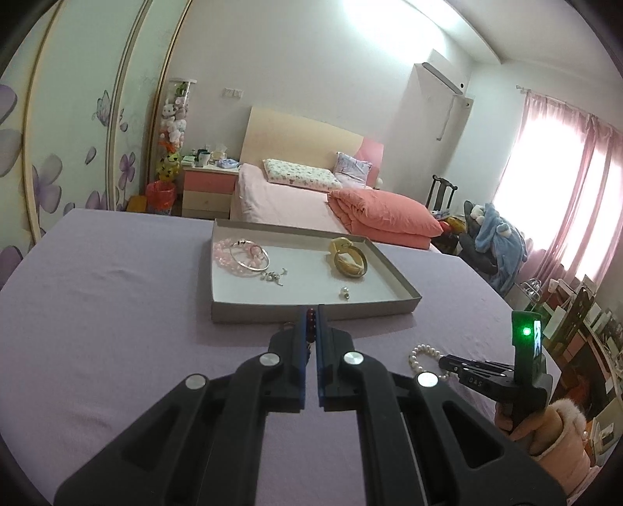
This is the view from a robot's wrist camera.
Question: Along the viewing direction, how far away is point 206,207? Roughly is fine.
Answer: Somewhere near 187cm.

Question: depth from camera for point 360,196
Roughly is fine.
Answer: Approximately 142cm.

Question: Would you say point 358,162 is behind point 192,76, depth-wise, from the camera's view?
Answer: Yes

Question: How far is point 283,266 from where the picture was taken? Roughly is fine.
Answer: Roughly 40cm from the viewpoint.

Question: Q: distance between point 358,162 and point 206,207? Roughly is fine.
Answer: That's roughly 153cm.

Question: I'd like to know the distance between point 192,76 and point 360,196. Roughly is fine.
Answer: Estimated: 180cm.

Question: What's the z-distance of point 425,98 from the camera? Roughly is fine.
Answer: Maybe 222cm.

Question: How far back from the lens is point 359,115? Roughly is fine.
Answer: Close to 217cm.

